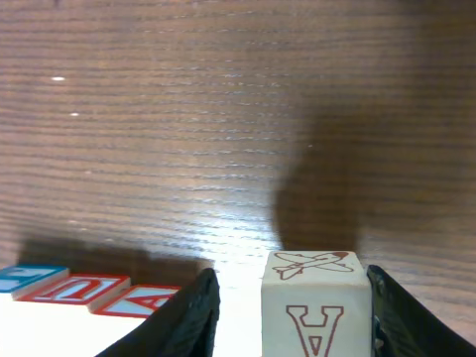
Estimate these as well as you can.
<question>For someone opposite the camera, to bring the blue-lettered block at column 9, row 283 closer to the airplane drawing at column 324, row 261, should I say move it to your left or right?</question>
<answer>left</answer>
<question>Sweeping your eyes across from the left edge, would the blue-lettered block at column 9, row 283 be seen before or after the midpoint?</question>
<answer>before</answer>
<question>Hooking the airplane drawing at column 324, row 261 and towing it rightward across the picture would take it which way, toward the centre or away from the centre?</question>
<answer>away from the centre</answer>
